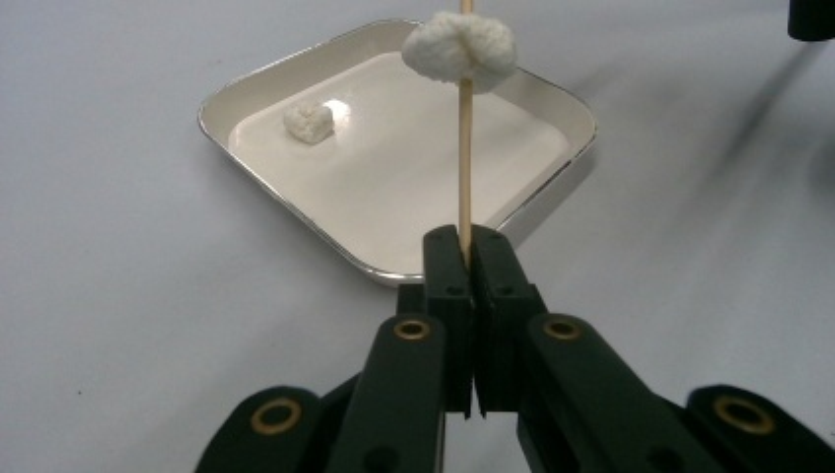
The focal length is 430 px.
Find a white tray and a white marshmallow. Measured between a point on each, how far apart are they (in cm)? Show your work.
White tray: at (367, 184), depth ≈ 19.4 cm
White marshmallow: at (308, 119), depth ≈ 20.3 cm
Gap across the image ≈ 4.4 cm
Depth gap = 20.3 - 19.4 = 0.9 cm
Distance = √(gap across the image² + depth gap²) = √(4.4² + 0.9²) = 4.5 cm
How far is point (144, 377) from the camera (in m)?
0.136
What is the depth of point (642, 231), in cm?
18.6
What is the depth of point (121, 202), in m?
0.182
